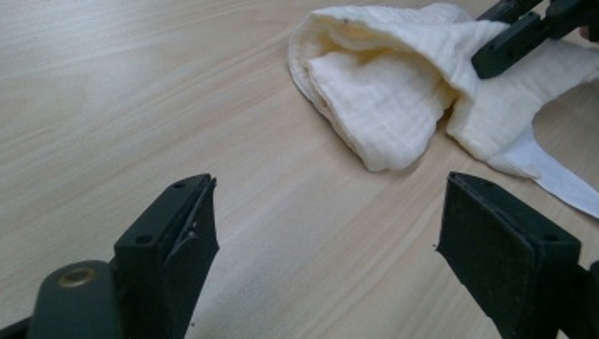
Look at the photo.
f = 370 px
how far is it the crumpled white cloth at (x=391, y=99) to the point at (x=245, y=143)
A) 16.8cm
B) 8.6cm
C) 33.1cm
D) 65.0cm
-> B
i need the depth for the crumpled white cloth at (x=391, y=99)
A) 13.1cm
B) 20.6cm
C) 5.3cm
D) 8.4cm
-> B
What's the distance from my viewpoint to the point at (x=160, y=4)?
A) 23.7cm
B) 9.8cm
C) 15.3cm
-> A
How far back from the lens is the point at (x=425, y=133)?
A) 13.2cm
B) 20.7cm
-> B
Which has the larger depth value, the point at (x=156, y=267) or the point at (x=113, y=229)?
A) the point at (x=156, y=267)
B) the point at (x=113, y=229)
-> B
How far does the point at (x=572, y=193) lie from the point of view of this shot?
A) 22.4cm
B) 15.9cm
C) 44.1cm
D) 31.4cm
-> A
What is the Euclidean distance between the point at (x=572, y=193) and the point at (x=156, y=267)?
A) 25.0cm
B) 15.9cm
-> A
